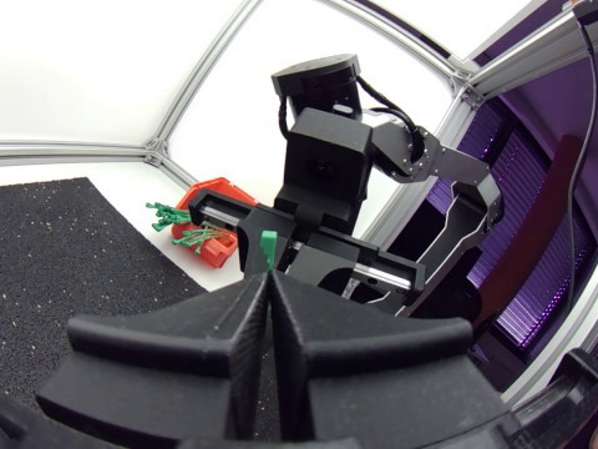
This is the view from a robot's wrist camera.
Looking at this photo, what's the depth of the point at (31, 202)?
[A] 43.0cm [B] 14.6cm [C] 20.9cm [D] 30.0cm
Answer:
D
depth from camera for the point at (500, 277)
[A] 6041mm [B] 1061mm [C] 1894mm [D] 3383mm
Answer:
C
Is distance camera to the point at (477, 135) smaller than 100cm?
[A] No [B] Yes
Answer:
A
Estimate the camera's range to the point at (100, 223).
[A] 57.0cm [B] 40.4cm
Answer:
B
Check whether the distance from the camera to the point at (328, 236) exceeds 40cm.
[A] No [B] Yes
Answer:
A
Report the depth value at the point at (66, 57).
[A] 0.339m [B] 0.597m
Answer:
A
